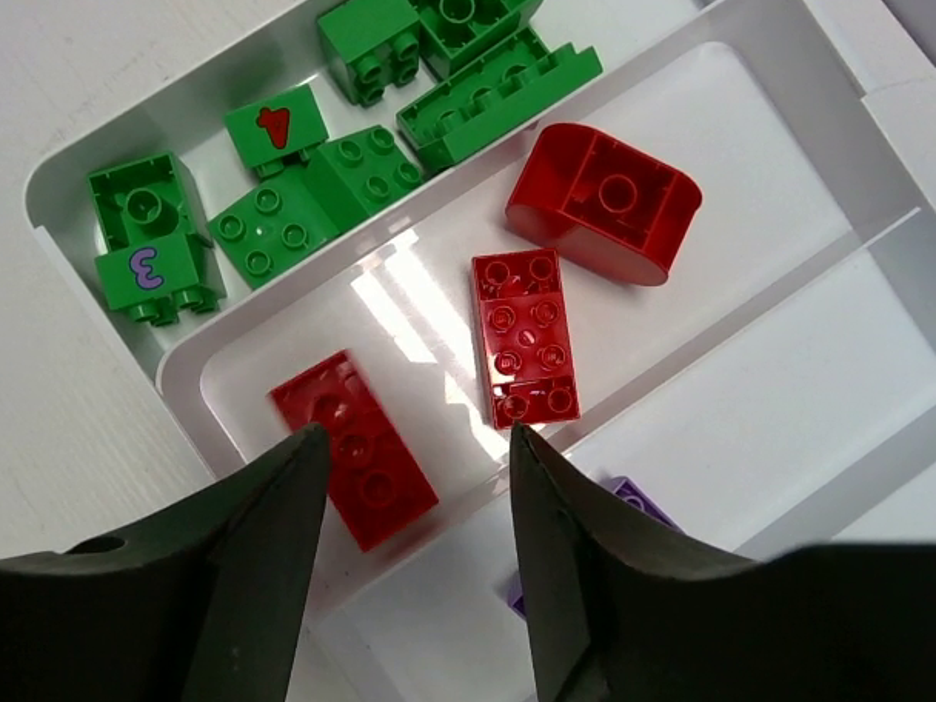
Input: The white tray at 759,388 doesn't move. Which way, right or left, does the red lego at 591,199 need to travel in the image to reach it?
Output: right
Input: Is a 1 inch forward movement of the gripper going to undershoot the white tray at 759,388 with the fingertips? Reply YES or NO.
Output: YES
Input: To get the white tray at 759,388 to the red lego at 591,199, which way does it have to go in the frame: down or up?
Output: up
